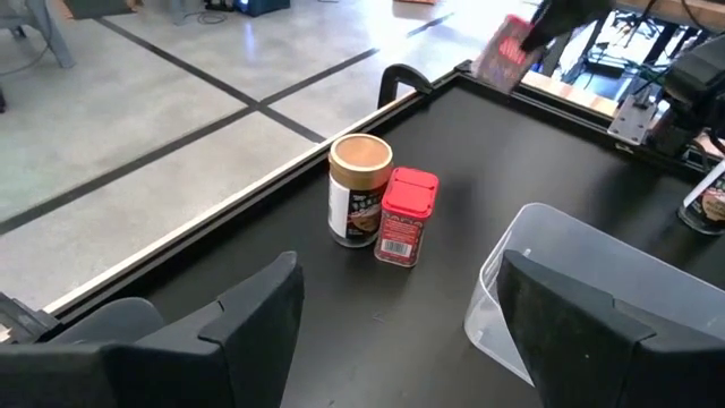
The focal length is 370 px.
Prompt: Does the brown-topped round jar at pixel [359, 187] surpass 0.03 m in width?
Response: yes

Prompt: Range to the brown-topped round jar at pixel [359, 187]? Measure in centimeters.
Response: 37.1 cm

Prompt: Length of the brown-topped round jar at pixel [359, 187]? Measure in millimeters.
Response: 131 mm

